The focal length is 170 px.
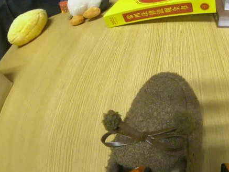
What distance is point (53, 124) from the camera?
29.7 cm

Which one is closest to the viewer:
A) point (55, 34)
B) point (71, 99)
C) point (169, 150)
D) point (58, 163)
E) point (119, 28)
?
point (169, 150)

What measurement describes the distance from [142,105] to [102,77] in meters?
0.160

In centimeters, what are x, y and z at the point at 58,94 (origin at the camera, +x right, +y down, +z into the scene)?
(-11.7, 1.6, 34.0)

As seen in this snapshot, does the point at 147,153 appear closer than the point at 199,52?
Yes

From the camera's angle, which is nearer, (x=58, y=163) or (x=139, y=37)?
(x=58, y=163)

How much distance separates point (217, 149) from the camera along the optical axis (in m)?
0.164

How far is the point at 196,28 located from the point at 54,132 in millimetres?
367

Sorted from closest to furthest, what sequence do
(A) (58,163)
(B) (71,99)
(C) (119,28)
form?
(A) (58,163) → (B) (71,99) → (C) (119,28)

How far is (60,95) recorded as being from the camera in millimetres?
336

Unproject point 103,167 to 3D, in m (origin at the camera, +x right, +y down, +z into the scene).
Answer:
(-0.025, 0.123, 0.213)

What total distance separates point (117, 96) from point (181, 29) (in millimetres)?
217

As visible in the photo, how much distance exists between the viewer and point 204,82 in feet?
0.755

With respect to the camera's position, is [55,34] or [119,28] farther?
[55,34]

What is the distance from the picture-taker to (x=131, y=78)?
0.289m

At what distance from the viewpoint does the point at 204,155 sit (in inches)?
6.58

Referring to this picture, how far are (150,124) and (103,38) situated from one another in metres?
0.312

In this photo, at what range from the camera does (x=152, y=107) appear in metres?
0.165

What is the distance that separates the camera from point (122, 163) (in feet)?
0.475

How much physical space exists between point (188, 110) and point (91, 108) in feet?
0.554

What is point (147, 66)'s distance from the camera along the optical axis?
0.961 ft

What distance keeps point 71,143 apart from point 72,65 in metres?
0.196

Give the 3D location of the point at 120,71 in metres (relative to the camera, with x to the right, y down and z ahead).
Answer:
(0.010, -0.029, 0.310)
